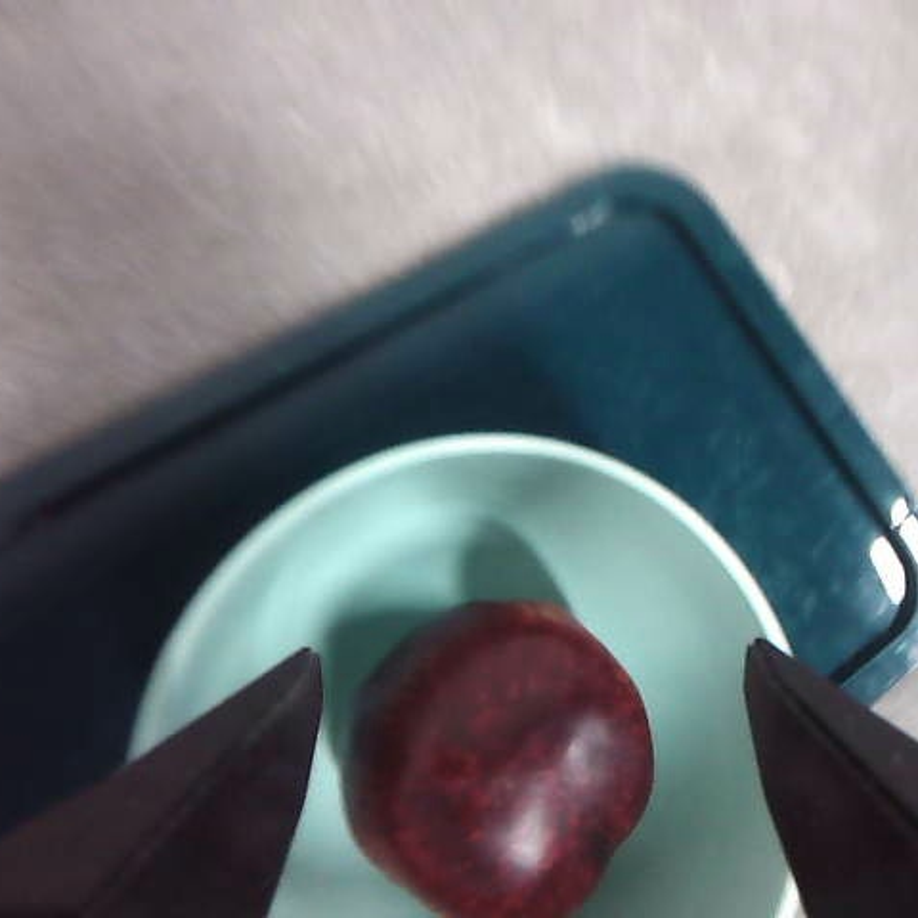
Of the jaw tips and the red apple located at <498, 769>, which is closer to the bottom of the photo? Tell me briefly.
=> The red apple located at <498, 769> is closer to the bottom edge than the jaw tips.
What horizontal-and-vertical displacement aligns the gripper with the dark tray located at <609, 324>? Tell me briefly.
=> 0.7 inches right and 0.9 inches up should do it.
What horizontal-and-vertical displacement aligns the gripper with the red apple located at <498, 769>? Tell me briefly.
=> 0.3 inches left and 1.3 inches down should do it.
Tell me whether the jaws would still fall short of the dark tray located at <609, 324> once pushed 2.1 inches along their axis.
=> yep
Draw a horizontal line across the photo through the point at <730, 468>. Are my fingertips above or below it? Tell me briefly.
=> The fingertips appear below the point at <730, 468> in the photo.
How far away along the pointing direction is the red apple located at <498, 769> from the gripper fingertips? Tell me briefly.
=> I'd say 0.8 inches.
